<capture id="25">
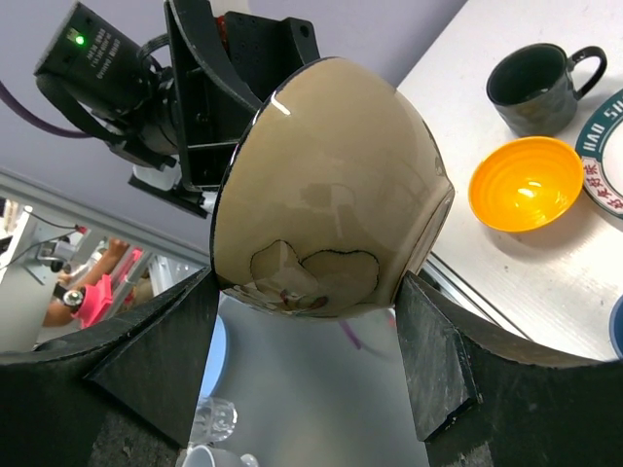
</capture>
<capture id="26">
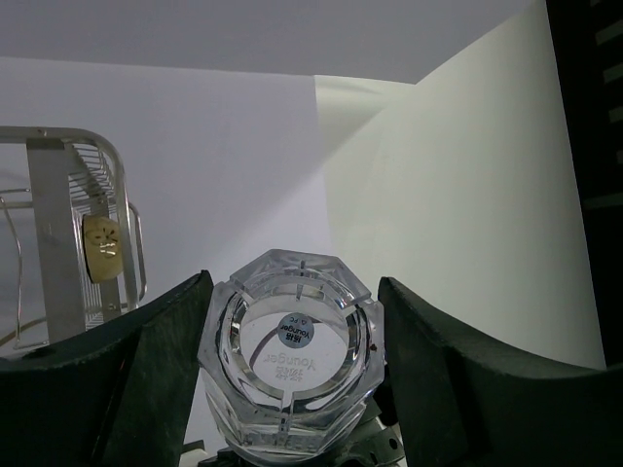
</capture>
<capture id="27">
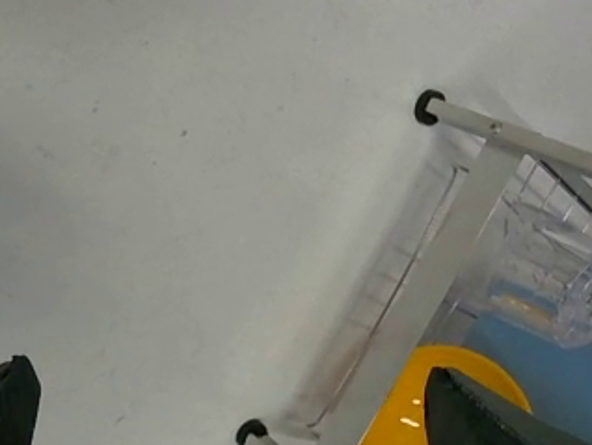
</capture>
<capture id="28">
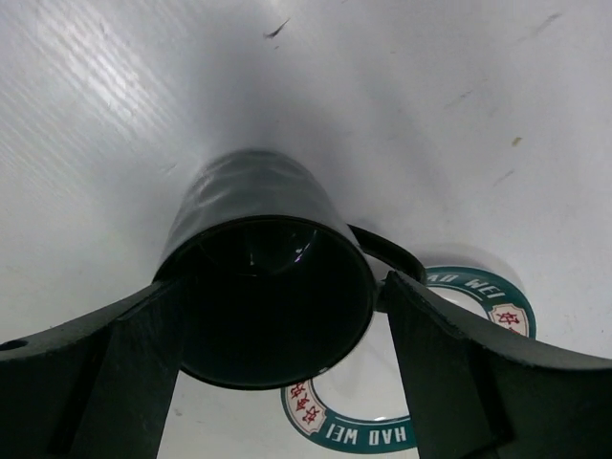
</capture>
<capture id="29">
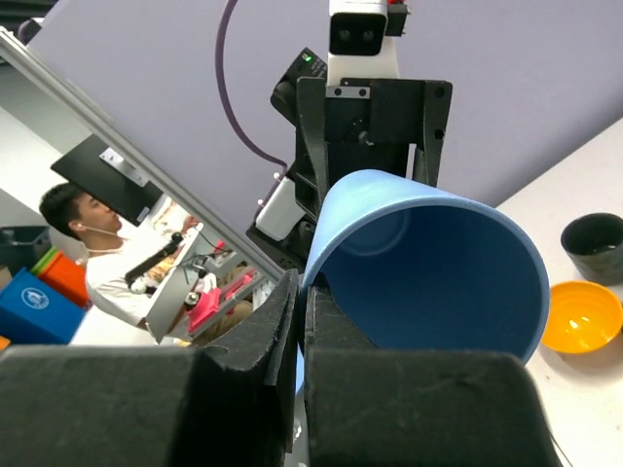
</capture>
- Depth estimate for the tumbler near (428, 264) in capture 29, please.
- About 206 millimeters
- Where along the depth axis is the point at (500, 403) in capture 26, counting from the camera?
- About 54 millimeters
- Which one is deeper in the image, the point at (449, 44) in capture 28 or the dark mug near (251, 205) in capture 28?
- The point at (449, 44) in capture 28
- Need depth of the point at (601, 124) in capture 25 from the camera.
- About 448 millimeters
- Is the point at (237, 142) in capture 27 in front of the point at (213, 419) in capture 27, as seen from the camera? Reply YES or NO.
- YES
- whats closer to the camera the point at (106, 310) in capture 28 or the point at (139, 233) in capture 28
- The point at (106, 310) in capture 28
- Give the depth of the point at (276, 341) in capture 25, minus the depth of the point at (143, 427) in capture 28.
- 583 millimeters
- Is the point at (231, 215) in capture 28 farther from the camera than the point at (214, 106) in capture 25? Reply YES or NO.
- NO
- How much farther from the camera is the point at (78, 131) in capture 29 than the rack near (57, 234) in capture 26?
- 3168 millimeters
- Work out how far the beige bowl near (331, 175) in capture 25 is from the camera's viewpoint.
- About 117 millimeters
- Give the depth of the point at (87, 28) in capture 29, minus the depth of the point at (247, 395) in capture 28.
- 356 millimeters
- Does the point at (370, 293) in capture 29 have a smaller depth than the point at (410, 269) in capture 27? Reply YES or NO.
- YES
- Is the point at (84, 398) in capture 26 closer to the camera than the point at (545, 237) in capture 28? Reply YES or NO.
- YES
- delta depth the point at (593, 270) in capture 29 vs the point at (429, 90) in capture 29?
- About 318 millimeters
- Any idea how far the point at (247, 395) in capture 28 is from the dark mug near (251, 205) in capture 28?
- About 215 millimeters
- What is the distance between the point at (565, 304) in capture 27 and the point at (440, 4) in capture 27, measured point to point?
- About 203 millimeters
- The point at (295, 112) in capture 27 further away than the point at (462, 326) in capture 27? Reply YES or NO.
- NO
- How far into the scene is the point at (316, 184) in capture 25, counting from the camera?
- About 117 millimeters
